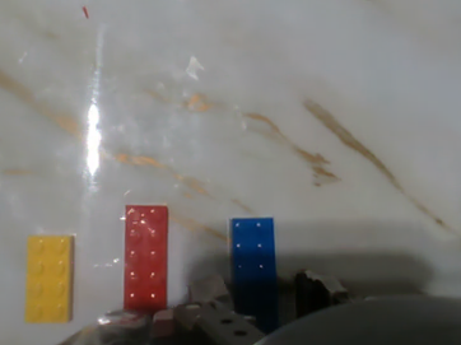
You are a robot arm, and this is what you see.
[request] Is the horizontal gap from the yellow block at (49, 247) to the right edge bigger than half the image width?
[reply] yes
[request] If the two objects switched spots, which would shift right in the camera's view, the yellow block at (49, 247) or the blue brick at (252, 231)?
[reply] the yellow block
